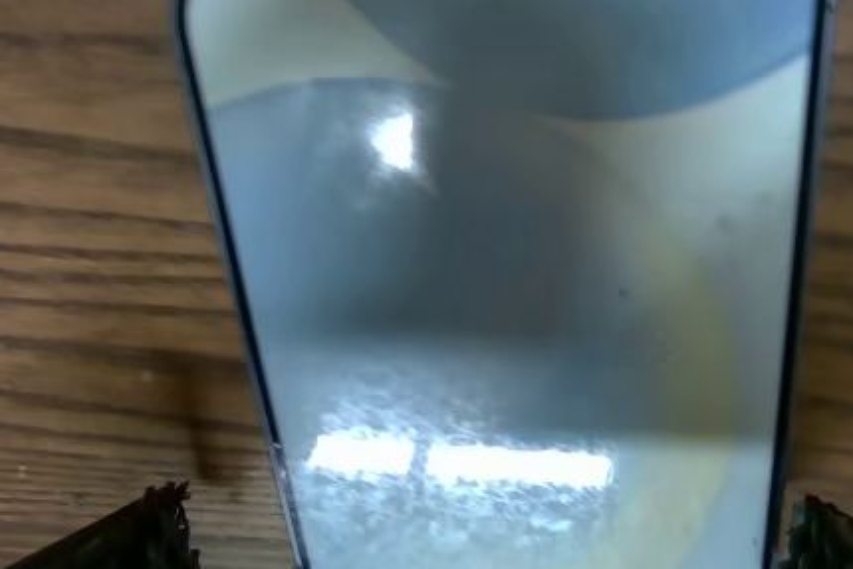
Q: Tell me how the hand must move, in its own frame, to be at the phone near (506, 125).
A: Right 0.1 in; up 2.3 in; forward 0.5 in
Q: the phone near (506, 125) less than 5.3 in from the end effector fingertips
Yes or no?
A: Yes
